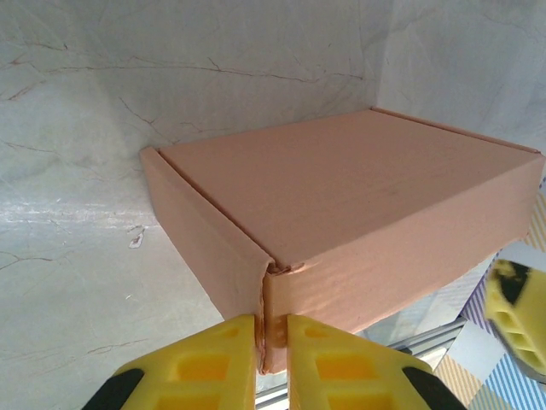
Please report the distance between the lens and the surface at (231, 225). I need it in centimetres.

That's 9.6 cm.

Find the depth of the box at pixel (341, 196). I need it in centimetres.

Its depth is about 11.0 cm.

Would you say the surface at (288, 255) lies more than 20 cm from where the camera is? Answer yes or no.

no

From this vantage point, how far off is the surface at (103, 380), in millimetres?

About 198 mm.

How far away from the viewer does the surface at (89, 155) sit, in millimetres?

The depth is 139 mm.

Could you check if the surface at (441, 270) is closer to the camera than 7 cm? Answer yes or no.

no

